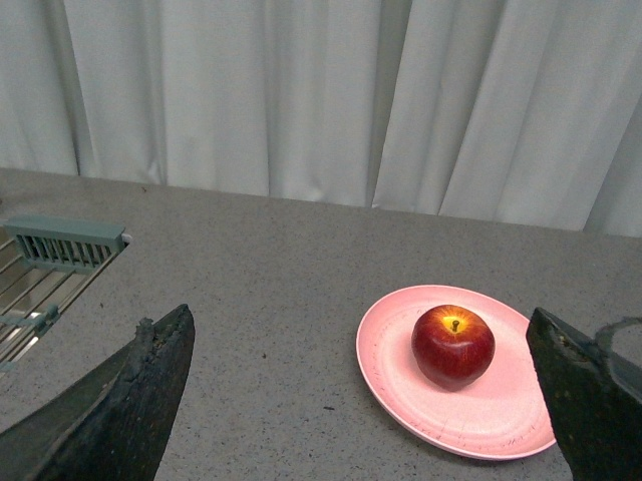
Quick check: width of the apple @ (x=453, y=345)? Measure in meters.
0.079 meters

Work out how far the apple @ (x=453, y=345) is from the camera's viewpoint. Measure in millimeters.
384 millimeters

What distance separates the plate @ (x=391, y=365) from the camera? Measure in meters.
0.442 meters

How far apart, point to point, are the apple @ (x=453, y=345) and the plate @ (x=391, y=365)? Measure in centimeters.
8.5 centimeters

